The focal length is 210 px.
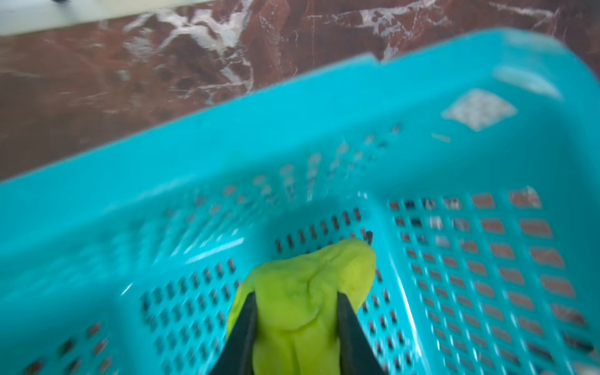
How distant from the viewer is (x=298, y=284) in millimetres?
88

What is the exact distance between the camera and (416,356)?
0.157m

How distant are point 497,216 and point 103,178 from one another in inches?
5.86

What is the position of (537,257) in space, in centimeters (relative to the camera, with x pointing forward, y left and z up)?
(8.8, -10.1, -2.9)

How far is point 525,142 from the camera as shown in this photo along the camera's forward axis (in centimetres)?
7.4

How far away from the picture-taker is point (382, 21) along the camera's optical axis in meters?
0.177

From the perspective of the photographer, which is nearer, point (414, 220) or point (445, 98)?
point (445, 98)

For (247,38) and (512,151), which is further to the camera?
(247,38)

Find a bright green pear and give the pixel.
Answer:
(325,266)

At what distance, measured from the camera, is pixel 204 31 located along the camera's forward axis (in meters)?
0.168

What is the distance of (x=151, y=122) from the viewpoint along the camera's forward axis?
0.528 feet

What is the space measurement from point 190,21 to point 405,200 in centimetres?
20.6

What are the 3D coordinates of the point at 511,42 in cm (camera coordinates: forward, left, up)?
(6.4, -6.6, 4.1)

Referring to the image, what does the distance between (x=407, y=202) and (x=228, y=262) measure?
13.1 centimetres

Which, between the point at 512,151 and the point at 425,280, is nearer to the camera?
the point at 512,151

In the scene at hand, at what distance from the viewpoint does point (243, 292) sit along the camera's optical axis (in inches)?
3.75

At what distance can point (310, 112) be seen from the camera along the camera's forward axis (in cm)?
6.0

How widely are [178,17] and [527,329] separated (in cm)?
28.5
